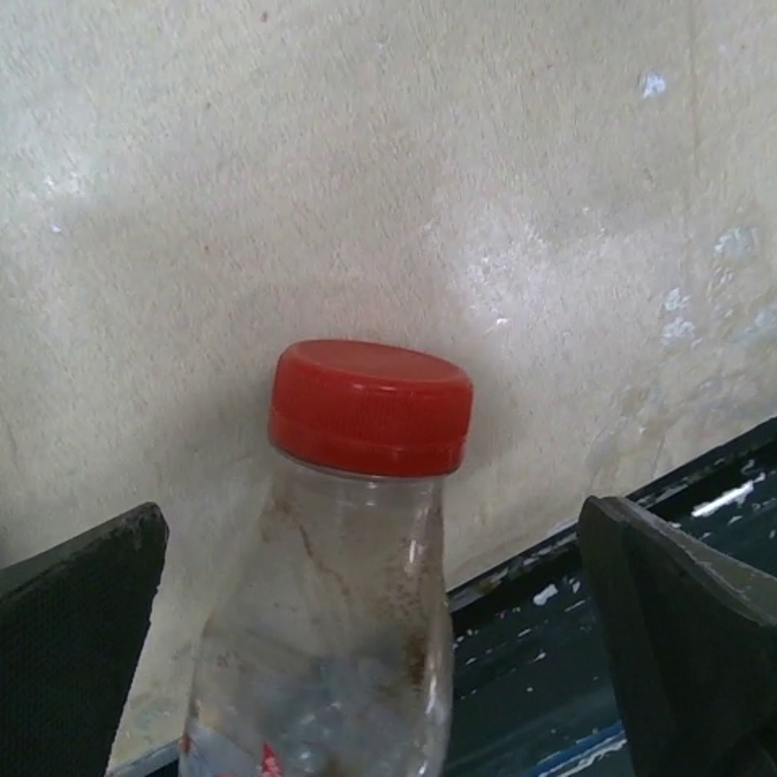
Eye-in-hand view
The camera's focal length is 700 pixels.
**vertically in the picture, does the bottle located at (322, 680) go down or up to reach the red cap located at (369, 408)?**
Up.

**Along the horizontal axis, is the end effector left of the bottle?**
No.

